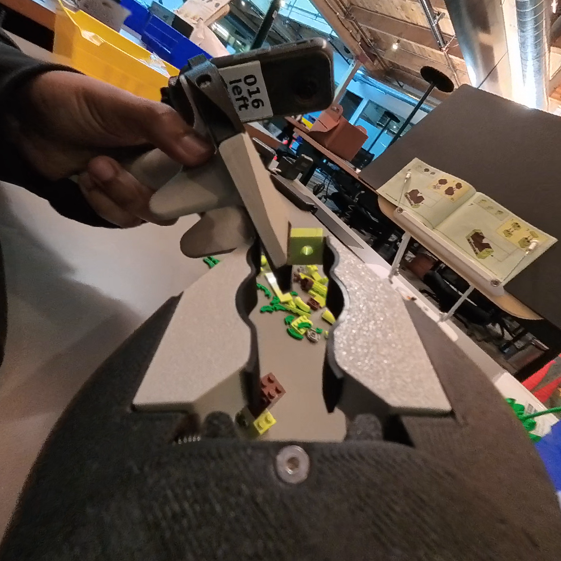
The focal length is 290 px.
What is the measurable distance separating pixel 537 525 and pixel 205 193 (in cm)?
14.3

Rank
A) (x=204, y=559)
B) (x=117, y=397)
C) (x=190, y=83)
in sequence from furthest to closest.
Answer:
(x=190, y=83) → (x=117, y=397) → (x=204, y=559)

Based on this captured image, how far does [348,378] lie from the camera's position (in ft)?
0.229

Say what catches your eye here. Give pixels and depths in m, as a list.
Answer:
- yellow bin (104, 49): 0.409 m
- open instruction booklet (464, 214): 0.469 m

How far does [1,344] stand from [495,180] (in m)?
0.624

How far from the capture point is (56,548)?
0.148 ft

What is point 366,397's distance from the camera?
6.7 centimetres

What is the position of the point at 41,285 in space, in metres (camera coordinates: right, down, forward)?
(-0.154, 0.002, 0.195)

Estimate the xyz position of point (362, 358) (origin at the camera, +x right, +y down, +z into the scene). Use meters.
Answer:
(0.021, 0.019, 0.074)

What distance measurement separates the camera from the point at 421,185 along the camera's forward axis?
20.40 inches

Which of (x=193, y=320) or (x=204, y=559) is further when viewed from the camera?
(x=193, y=320)

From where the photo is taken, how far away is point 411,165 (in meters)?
0.544

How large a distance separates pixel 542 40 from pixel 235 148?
4476mm

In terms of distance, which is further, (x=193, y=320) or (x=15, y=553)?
(x=193, y=320)

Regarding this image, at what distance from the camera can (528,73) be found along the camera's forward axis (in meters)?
3.219

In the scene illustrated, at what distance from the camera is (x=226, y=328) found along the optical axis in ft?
0.274

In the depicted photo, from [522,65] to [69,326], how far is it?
16.145ft

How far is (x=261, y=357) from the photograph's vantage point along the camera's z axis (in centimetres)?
25.2
